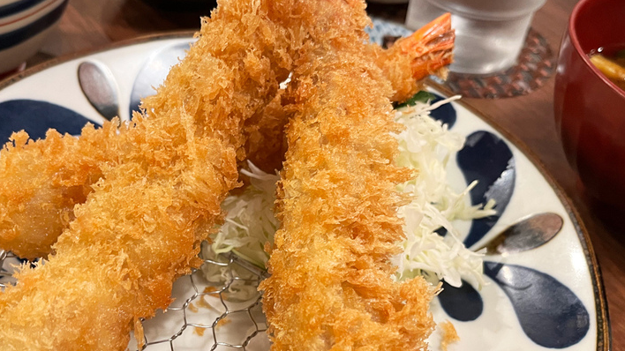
Is the shredded cabbage nearer to the camera than the woven coaster seen at (513, 77), or the other way round? Answer: shredded cabbage
